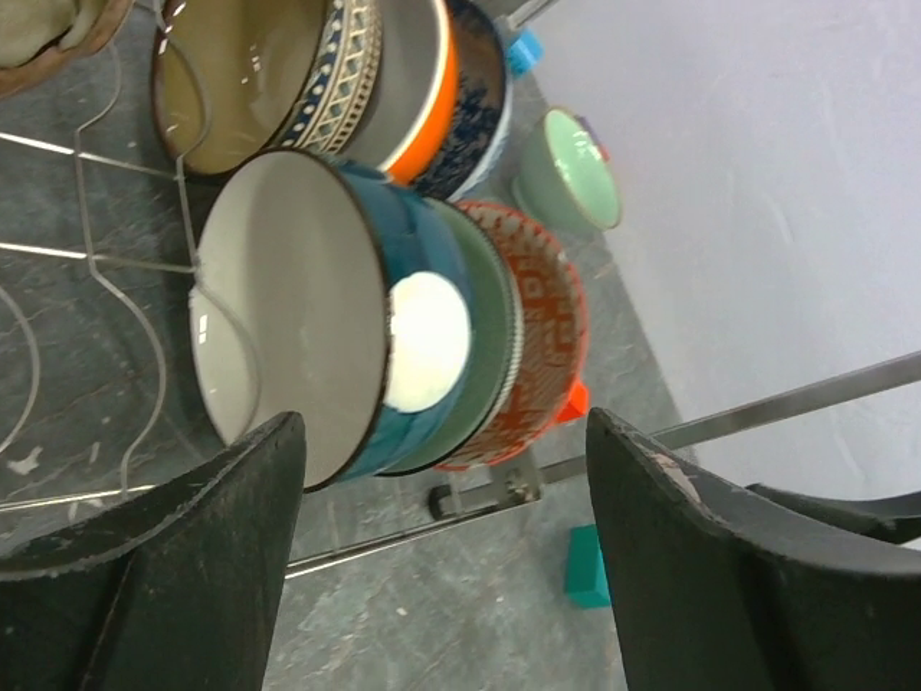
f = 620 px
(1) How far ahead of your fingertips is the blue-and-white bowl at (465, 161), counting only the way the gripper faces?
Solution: About 15.8 cm along the axis.
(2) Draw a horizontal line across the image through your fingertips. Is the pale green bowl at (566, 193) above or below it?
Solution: The pale green bowl at (566, 193) appears above the fingertips in the image.
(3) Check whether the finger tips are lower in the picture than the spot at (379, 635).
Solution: No.
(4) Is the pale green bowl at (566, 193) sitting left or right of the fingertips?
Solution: Hmm, right.
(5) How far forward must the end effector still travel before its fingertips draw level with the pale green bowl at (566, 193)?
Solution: Around 34.5 cm to go.
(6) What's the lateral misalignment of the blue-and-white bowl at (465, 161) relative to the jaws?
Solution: Roughly 0.9 cm to the right for the blue-and-white bowl at (465, 161).
